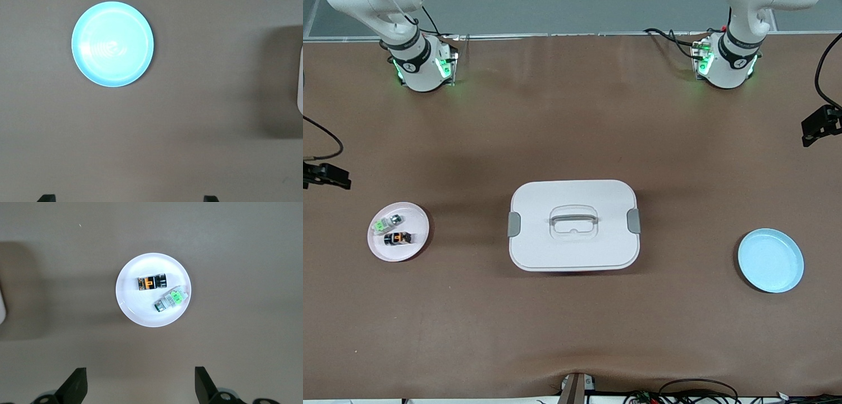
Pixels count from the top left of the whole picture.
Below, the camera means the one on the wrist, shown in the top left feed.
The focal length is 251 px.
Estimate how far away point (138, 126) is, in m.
0.607
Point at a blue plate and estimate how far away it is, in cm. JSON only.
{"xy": [112, 44], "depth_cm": 56.7}
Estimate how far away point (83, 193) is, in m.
0.650
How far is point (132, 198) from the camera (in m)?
0.645
